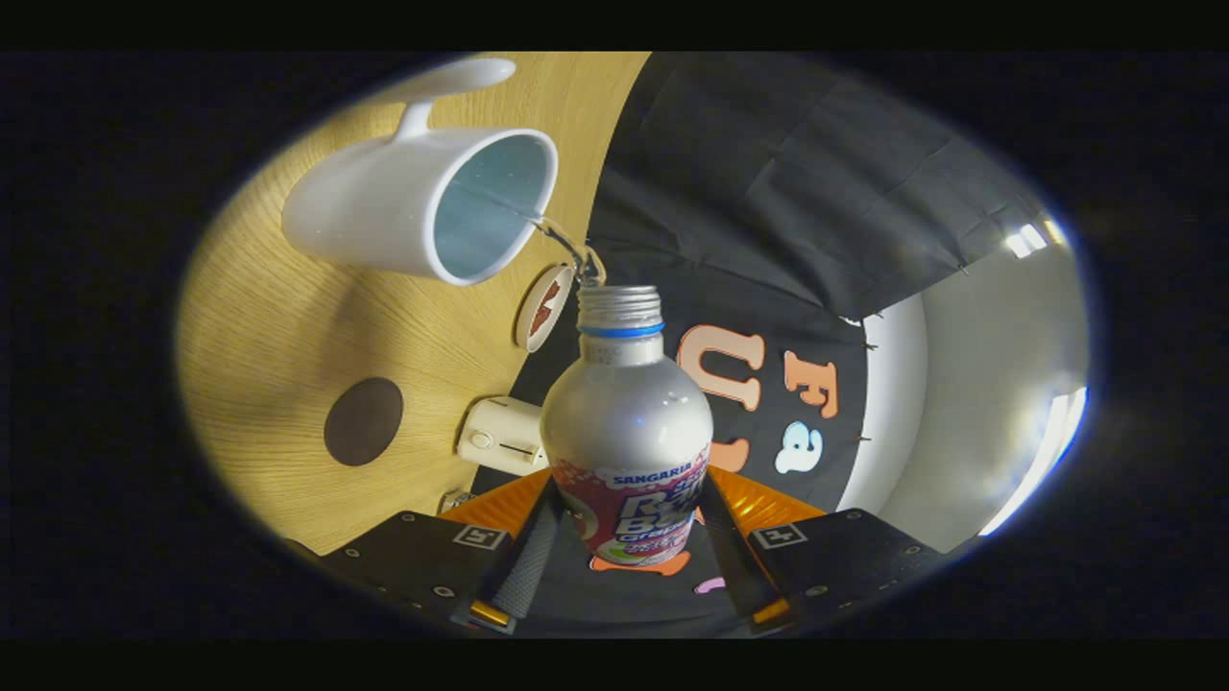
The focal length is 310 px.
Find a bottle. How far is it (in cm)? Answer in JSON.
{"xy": [625, 406], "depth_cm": 9.3}
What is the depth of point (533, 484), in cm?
11.7
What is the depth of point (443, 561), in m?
0.054
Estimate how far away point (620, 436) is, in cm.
9.1
